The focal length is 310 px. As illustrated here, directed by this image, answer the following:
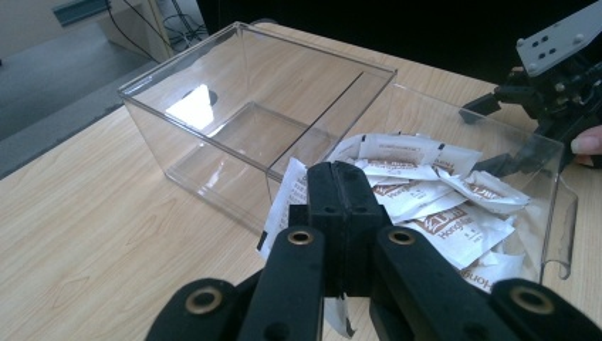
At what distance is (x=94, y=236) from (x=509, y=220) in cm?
35.9

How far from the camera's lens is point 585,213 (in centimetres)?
29.7

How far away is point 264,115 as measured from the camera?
15.83 inches

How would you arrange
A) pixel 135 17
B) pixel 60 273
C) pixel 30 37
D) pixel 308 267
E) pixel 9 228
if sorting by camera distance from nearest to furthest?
pixel 308 267, pixel 60 273, pixel 9 228, pixel 30 37, pixel 135 17

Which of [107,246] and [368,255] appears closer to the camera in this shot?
[368,255]

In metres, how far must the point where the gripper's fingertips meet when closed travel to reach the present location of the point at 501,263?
0.161

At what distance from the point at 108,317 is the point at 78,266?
62 mm

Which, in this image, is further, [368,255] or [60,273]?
[60,273]

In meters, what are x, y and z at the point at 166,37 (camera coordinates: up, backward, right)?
(0.689, -1.586, -0.696)

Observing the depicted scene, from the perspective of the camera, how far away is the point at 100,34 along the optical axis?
77.31 inches

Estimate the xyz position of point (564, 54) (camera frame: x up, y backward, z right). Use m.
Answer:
(0.094, -0.247, 0.212)

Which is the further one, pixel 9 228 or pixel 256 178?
pixel 9 228

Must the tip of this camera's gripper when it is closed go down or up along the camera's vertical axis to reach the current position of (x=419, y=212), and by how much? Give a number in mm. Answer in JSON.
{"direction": "down", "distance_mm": 24}

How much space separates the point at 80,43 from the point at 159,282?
2.242 m

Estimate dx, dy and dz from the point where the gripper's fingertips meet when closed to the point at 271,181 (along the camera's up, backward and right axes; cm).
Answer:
(0.1, -8.8, -2.9)

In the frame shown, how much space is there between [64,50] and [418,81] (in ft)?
7.258

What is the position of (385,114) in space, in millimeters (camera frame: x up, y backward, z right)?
(53, -289, 79)

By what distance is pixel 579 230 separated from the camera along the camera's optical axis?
0.285 meters

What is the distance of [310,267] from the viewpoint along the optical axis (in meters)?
0.062

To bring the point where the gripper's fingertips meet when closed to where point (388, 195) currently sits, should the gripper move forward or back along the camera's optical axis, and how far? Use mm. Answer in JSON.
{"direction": "forward", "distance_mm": 129}

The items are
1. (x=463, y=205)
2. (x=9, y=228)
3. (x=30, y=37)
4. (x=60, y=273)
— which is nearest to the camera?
(x=463, y=205)

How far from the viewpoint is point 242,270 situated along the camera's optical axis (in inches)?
10.51

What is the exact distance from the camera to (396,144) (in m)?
0.269

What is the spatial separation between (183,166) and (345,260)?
0.774 ft

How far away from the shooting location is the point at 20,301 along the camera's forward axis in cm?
25.4

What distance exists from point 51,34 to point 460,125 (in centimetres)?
158.2

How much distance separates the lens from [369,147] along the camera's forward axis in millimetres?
276
